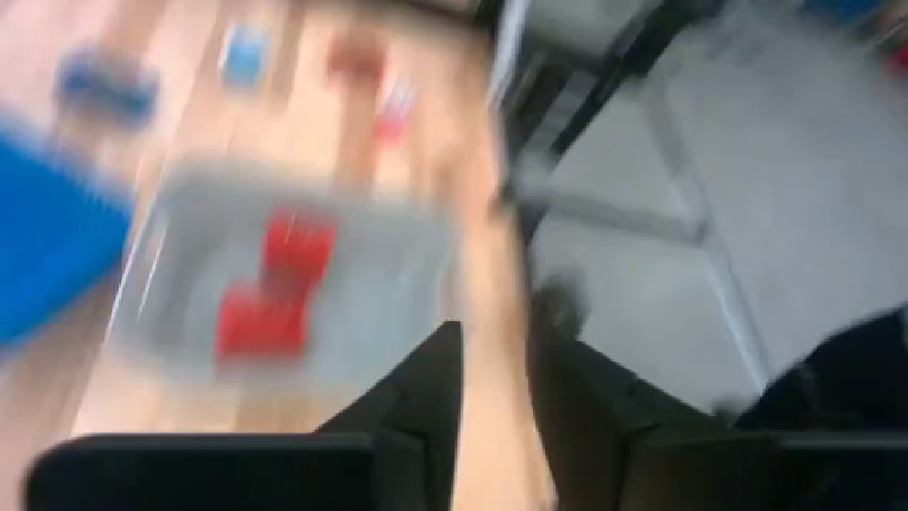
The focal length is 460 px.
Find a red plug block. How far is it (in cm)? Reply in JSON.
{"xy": [260, 320], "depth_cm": 30.7}
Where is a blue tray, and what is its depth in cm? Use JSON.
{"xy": [64, 217], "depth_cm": 31.8}
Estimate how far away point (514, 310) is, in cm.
42.0
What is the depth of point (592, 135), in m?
2.156
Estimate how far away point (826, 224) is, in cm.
249.9
